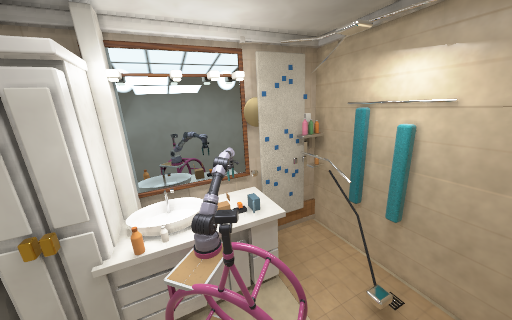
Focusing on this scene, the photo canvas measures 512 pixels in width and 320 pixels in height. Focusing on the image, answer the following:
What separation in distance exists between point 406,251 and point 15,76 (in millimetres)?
3312

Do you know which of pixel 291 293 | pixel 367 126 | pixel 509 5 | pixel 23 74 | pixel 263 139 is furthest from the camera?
pixel 263 139

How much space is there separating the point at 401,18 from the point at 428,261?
7.391ft

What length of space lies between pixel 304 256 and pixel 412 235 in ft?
3.902

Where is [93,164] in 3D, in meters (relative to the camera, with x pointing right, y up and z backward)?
(-1.144, -0.032, -1.430)

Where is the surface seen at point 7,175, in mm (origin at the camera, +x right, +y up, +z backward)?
(-1364, -85, -1115)

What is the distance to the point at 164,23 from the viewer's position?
74.90 inches

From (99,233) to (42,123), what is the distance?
76.9 centimetres

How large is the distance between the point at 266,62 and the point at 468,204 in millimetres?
2284

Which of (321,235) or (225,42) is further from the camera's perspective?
(321,235)

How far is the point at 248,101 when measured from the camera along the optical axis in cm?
243.0

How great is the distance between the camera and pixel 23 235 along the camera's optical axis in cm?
119.9

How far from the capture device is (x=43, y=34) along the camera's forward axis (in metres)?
1.641

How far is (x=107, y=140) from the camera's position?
1775 mm

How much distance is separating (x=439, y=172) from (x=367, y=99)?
0.973 meters

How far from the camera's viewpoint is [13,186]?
1139 mm

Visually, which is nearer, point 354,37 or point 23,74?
point 23,74

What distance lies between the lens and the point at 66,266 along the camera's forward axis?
1.362 m

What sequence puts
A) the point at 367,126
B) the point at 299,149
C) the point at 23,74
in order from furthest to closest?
the point at 299,149 → the point at 367,126 → the point at 23,74

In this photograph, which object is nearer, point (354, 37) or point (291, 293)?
point (291, 293)

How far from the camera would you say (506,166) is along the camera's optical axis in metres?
1.389

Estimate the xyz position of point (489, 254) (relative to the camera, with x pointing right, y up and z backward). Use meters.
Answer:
(1.767, -0.715, -1.537)

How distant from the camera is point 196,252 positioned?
1.256m
